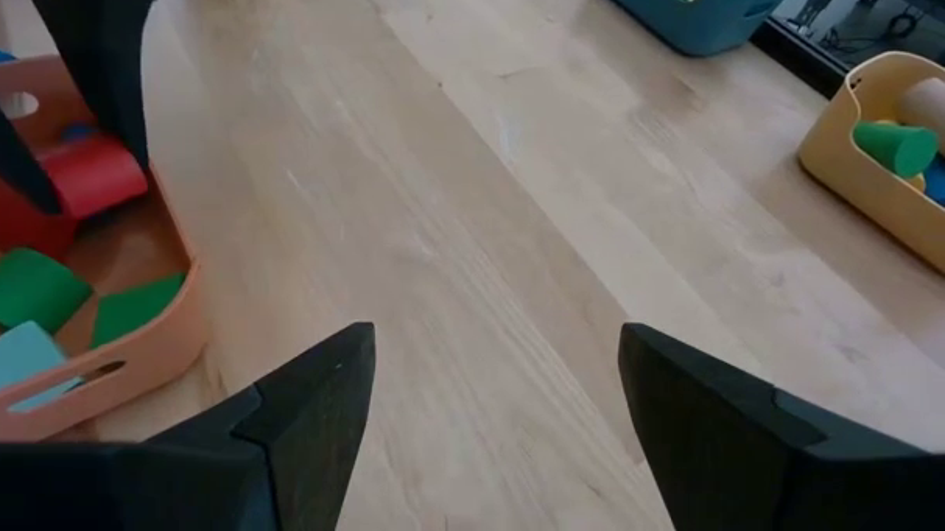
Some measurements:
| the red block at x=92, y=167 lateral offset from the jaws | left 15.1 cm |
| end-effector offset to the blue block at x=22, y=354 | left 17.0 cm / down 4.5 cm / forward 6.4 cm |
| the grey-blue plastic bin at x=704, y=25 forward separation from the gripper tips along the tool axis | 33.1 cm |
| the red block at x=92, y=167 approach depth from the gripper tips | 9.8 cm |
| lateral and vertical gripper move to the grey-blue plastic bin | right 18.4 cm / up 8.3 cm |
